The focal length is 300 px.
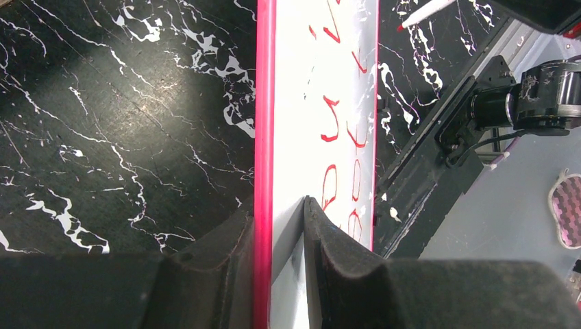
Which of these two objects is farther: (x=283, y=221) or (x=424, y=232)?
(x=424, y=232)

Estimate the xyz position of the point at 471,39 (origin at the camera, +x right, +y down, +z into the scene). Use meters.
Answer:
(0.297, -0.204, 0.466)

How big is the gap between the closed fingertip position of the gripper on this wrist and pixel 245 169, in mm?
188

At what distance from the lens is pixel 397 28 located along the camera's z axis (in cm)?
40.6

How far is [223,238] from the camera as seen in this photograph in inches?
3.53

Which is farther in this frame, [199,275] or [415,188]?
[415,188]

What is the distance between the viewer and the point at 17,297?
31 mm

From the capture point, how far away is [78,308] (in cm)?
3.0

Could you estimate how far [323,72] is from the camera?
164 millimetres

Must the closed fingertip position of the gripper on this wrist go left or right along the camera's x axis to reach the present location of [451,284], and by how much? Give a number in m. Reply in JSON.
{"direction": "right", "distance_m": 0.021}

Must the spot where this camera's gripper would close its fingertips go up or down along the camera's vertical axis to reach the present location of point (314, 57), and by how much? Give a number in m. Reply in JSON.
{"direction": "up", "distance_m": 0.074}

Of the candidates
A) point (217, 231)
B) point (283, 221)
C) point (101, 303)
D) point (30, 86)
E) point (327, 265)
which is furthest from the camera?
point (30, 86)

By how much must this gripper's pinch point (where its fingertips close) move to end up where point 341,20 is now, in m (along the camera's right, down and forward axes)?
(0.040, -0.117, 0.049)

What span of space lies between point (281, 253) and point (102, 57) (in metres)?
0.265

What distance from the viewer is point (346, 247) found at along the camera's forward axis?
8.3cm

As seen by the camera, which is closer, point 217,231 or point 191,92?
point 217,231

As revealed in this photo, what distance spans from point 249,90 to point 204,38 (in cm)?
6.9

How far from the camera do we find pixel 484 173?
1.630 ft

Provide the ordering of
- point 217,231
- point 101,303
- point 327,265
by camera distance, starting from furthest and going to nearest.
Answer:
point 217,231 → point 327,265 → point 101,303

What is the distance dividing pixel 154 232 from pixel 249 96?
6.84 inches

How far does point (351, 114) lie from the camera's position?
231mm

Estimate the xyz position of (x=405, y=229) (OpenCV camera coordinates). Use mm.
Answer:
(177, 92, 433)

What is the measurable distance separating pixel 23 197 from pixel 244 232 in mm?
268

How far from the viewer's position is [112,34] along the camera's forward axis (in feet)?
0.897

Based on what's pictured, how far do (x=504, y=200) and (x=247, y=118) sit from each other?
488 millimetres

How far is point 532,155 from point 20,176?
2.476ft

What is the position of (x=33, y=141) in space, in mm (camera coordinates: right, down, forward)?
(-220, -23, 255)
